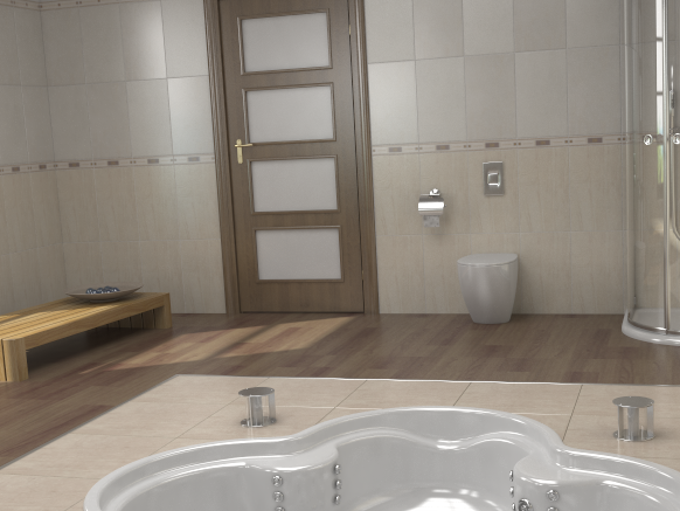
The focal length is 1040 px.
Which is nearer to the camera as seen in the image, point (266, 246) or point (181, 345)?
point (181, 345)

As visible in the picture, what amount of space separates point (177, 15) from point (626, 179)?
309 centimetres

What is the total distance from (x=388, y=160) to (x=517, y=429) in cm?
278

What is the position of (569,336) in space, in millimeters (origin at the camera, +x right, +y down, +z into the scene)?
(1252, 440, 5623)

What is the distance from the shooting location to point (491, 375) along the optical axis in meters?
4.83

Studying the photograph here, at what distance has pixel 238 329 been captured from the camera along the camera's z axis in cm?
637

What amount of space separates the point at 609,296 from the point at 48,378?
325 cm

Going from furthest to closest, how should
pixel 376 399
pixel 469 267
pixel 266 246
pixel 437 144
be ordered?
pixel 266 246 → pixel 437 144 → pixel 469 267 → pixel 376 399

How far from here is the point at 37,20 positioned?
7068 mm

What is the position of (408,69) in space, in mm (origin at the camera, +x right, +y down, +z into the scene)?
(418, -1134, 6370)

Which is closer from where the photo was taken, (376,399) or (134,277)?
(376,399)

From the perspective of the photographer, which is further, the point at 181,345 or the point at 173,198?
the point at 173,198

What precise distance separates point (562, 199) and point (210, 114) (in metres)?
2.33

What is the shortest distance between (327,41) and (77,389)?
9.09 feet

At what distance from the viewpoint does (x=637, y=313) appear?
5509mm

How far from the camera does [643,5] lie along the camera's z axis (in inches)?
206

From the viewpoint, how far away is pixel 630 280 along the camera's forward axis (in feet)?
18.3

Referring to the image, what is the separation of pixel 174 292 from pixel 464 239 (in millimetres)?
2040

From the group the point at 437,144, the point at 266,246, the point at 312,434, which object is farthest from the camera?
the point at 266,246

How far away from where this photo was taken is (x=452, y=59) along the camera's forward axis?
6280mm

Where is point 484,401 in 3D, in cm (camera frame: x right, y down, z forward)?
(62, 62, 439)

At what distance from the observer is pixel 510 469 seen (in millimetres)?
4032

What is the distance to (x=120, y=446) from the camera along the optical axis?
4046mm
